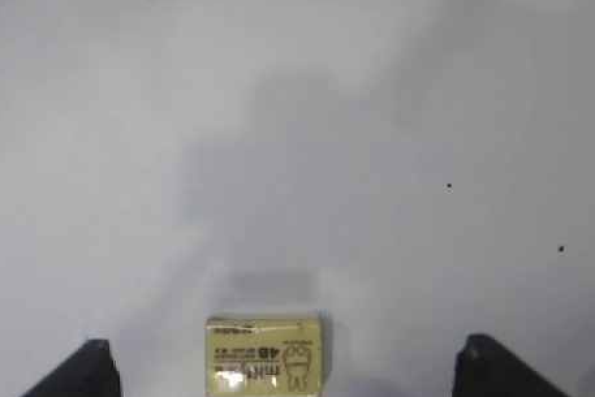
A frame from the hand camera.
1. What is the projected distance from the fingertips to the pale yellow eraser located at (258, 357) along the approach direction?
about 4.3 cm
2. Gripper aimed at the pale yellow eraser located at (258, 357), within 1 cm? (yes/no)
no
